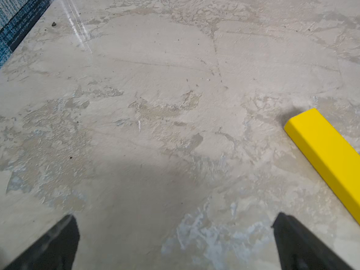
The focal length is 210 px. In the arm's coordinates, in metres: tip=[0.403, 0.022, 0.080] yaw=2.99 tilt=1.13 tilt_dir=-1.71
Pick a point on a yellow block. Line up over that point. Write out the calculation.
Yellow block: pixel (348, 172)
Spot straight below the gripper: (185, 244)
Gap right in the picture ≈ 0.126 m
Gap up in the picture ≈ 0.042 m
Picture right, in the arm's axes = (cos(yaw), sin(yaw)) = (cos(2.99), sin(2.99)) = (-0.989, 0.151)
Picture up, in the arm's axes = (-sin(yaw), cos(yaw)) = (-0.151, -0.989)
Move = gap right * picture right + gap up * picture up = 0.126 * (-0.989, 0.151) + 0.042 * (-0.151, -0.989) = (-0.131, -0.023) m
New position = tip + move = (0.403, 0.022) + (-0.131, -0.023) = (0.272, -0.001) m
Length of the move = sqrt((-0.131)^2 + (-0.023)^2) = 0.133 m
Lined up before moving (within 0.02 m)? 0.133 >= 0.02, so no
